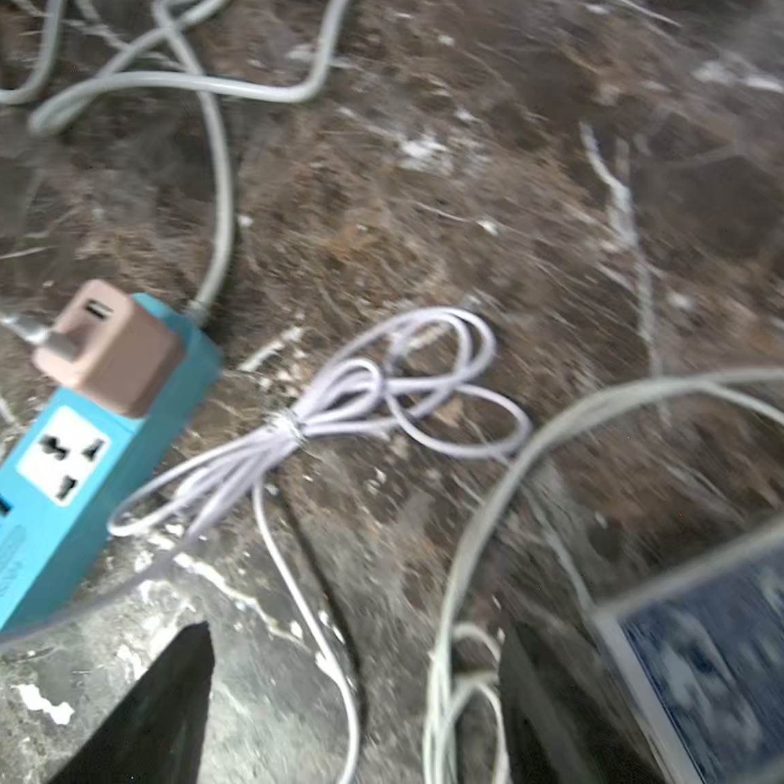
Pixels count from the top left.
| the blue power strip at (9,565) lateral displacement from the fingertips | 149 mm left |
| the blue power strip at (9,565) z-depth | 200 mm |
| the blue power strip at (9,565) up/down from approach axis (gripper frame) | 67 mm down |
